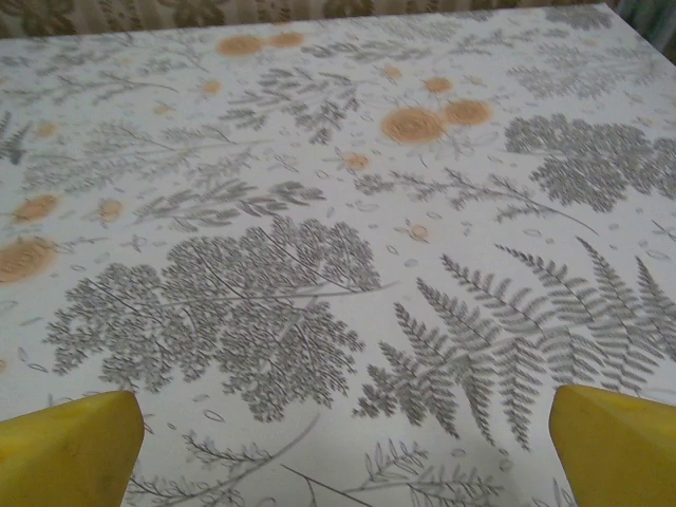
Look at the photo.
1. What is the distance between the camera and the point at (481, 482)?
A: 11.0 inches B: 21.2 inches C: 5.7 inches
C: 5.7 inches
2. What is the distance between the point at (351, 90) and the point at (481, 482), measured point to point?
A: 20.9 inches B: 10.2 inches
B: 10.2 inches
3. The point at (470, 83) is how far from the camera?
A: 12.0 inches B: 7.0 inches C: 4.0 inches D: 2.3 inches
A: 12.0 inches
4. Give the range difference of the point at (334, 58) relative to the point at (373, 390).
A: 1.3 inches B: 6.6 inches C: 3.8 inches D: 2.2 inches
B: 6.6 inches
